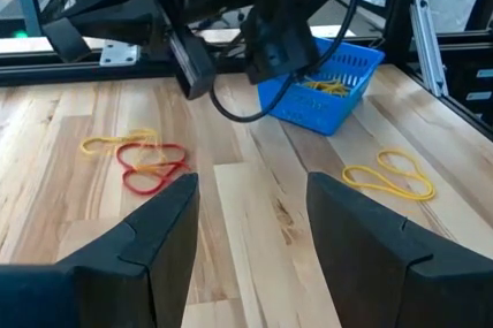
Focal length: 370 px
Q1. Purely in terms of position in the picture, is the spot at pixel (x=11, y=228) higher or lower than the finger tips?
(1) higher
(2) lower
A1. 2

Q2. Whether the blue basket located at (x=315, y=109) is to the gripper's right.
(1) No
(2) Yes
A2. 2

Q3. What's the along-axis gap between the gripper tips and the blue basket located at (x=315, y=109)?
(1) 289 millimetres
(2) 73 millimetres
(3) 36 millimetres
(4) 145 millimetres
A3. 1

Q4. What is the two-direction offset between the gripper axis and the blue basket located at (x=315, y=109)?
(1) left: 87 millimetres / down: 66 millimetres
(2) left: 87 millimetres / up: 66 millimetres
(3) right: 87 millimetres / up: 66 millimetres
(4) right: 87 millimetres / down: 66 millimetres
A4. 4

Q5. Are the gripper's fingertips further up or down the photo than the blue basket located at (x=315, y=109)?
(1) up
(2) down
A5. 2

